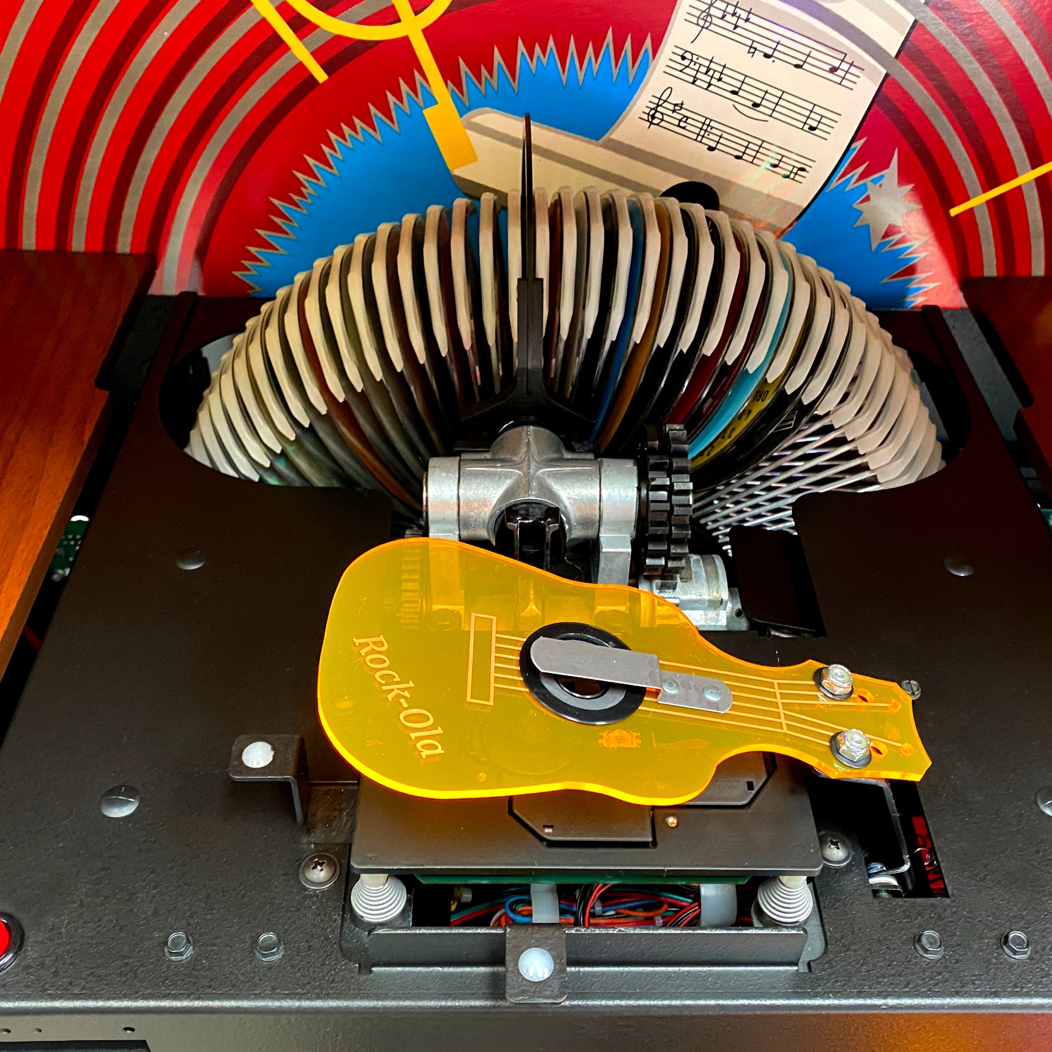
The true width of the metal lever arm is 1.5 cm.
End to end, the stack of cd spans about 35.2 cm.
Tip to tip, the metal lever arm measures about 8.7 cm.
